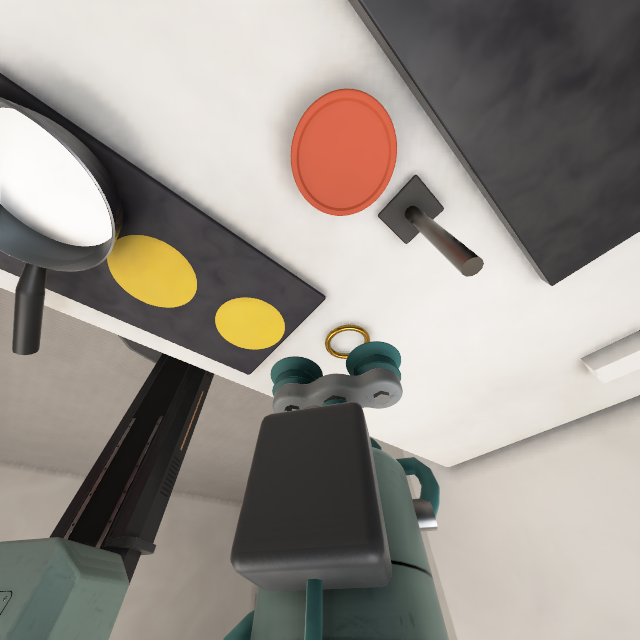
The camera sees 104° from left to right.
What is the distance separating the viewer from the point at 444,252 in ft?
0.670

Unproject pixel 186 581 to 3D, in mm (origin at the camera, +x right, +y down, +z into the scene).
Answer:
(-1361, 2667, 2512)

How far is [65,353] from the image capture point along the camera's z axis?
4.678 feet

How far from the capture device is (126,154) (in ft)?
0.810

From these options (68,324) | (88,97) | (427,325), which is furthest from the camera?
(68,324)

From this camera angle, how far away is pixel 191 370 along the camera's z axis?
36.67 inches

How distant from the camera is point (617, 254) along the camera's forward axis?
0.341 m

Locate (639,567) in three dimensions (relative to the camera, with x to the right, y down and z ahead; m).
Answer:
(0.631, 0.488, 0.486)

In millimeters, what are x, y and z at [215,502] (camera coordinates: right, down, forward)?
(-1309, 2286, 3086)

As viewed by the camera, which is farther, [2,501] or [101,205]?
[2,501]

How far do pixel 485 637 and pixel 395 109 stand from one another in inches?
42.51

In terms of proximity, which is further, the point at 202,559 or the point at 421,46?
the point at 202,559

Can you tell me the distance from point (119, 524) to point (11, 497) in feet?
9.588

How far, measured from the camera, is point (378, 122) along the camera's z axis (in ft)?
0.642

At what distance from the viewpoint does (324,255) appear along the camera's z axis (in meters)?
0.324

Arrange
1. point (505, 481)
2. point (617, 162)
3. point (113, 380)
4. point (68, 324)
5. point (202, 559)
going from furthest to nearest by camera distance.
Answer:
1. point (202, 559)
2. point (113, 380)
3. point (68, 324)
4. point (505, 481)
5. point (617, 162)

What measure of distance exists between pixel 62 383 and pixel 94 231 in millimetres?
1996

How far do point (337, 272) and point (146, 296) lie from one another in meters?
0.264

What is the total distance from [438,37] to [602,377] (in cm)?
62.2

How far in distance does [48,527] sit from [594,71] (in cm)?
386.8

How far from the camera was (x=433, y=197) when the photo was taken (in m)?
0.277

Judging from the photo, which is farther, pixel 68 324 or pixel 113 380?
pixel 113 380

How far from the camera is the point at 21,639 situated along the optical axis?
336 mm
